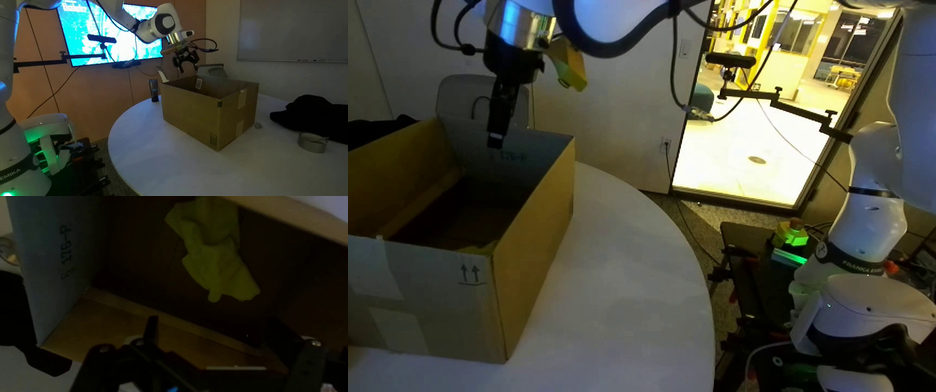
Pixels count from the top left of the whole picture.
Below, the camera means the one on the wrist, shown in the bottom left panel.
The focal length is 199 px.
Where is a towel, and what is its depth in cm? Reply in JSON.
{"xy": [217, 261], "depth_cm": 44.9}
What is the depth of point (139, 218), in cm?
47.5
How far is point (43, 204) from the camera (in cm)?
26.3
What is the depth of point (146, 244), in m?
0.506
